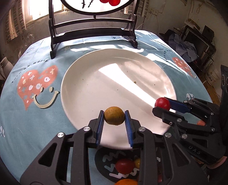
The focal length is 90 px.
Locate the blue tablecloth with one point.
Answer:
(35, 111)

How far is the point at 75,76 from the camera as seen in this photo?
0.185 metres

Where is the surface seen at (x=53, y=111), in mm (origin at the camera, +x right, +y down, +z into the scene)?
(-126, 45, 146)

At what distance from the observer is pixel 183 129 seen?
0.074 metres

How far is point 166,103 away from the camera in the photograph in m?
0.123

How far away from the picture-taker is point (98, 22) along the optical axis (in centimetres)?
72.3

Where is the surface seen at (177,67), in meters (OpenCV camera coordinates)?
(0.268, -0.094, 0.288)

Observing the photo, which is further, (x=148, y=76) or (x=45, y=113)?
(x=148, y=76)

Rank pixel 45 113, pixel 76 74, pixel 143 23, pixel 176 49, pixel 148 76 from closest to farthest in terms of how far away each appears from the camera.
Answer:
pixel 45 113 → pixel 76 74 → pixel 148 76 → pixel 176 49 → pixel 143 23

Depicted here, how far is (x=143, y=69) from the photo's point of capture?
24.5 centimetres

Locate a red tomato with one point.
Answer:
(125, 165)

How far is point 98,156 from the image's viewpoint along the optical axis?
0.116 metres

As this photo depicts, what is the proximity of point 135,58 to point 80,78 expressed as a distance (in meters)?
0.173

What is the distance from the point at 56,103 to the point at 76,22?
0.297m

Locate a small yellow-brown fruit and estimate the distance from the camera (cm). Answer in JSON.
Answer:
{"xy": [114, 117], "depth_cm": 10.6}

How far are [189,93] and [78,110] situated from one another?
326 millimetres

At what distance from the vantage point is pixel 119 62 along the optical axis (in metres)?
0.247

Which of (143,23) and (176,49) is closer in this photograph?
(176,49)

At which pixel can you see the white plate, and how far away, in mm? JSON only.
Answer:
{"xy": [99, 74], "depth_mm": 213}

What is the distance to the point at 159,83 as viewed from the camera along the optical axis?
8.53 inches
